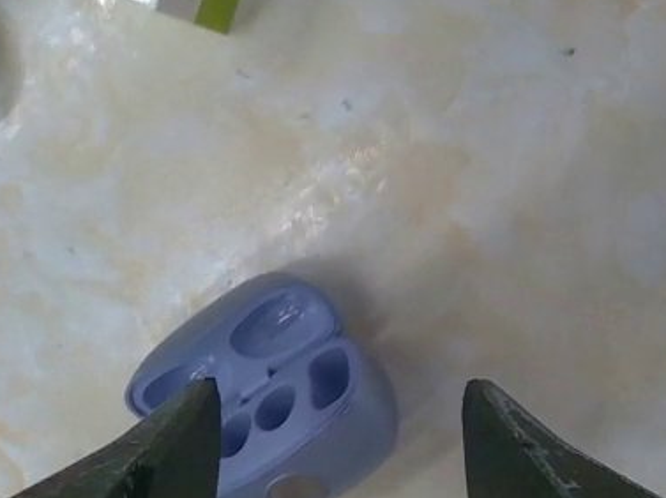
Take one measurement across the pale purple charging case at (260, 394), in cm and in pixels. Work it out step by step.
Real size ≈ 5.7 cm
Endpoints: (201, 313), (335, 497)
Size in pixels = √((335 − 201)² + (497 − 313)²) = 228 px
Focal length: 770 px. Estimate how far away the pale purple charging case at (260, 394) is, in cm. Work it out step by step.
Depth = focal length × real size ÷ size in pixels = 770 × 5.7 ÷ 228 = 19.2 cm
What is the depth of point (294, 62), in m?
0.196
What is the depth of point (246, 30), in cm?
19.7
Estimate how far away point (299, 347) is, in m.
0.184
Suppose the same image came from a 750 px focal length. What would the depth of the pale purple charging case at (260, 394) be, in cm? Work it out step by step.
Depth = focal length × real size ÷ size in pixels = 750 × 5.7 ÷ 228 = 18.8 cm
